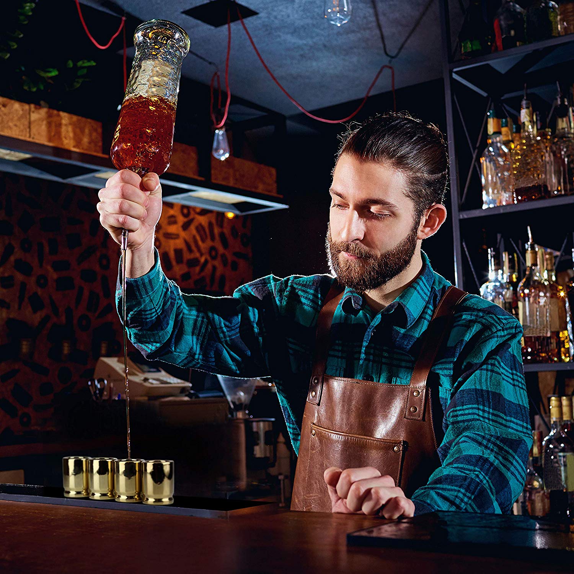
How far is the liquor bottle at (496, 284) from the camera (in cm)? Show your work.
Edges: (489, 248), (512, 313)
Actual size ≈ 22.4 cm
Size in the image = √((512 - 489)² + (313 - 248)²) = 69 px
Focal length ≈ 730 px
Distance = focal length × actual size / size in the image = 730 × 22.4 / 69 = 237.0 cm
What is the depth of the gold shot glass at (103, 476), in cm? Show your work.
Edges: (102, 457), (102, 500)
Actual size ≈ 5.9 cm
Size in the image = 500 - 457 = 43 px
Distance = focal length × actual size / size in the image = 730 × 5.9 / 43 = 100.2 cm
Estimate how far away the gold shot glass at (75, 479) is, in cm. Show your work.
Edges: (75, 456), (75, 497)
Actual size ≈ 5.9 cm
Size in the image = 497 - 456 = 41 px
Distance = focal length × actual size / size in the image = 730 × 5.9 / 41 = 105.0 cm
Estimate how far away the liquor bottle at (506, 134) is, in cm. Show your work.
Edges: (506, 118), (509, 150)
Actual size ≈ 10.5 cm
Size in the image = √((509 - 506)² + (150 - 118)²) = 32 px
Distance = focal length × actual size / size in the image = 730 × 10.5 / 32 = 239.5 cm
